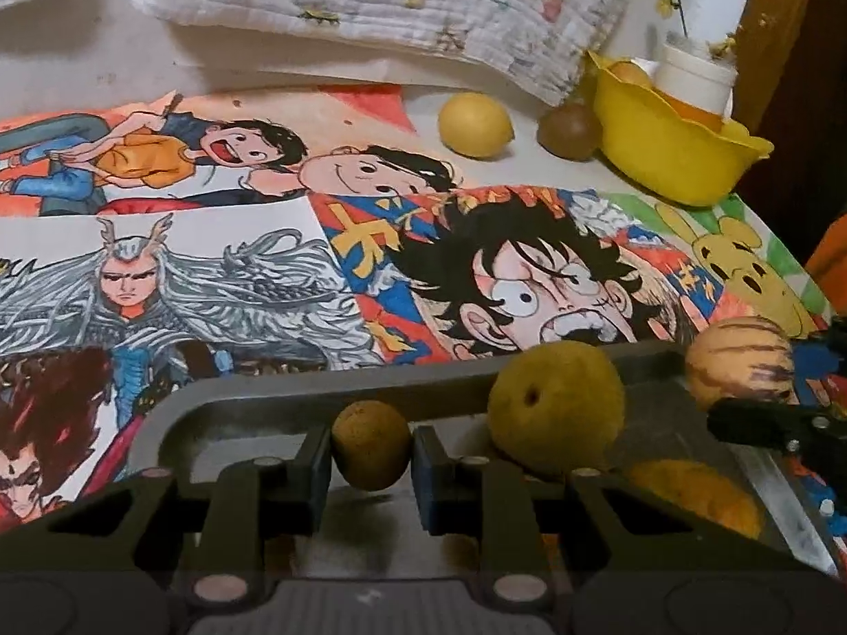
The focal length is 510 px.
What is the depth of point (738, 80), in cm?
44.5
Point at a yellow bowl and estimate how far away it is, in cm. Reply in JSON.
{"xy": [669, 157], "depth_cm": 39.9}
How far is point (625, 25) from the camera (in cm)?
45.6
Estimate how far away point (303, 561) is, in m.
0.16
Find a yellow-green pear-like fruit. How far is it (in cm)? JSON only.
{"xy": [555, 405], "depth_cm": 16.8}
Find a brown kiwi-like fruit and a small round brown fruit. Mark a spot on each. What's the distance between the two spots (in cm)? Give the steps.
Brown kiwi-like fruit: at (569, 130), depth ≈ 44.4 cm
Small round brown fruit: at (370, 443), depth ≈ 14.4 cm
Difference in the image plane ≈ 29.0 cm
Depth difference = 44.4 - 14.4 = 30.0 cm
Straight-line distance = √(difference in the image plane² + depth difference²) = √(29.0² + 30.0²) = 41.7 cm
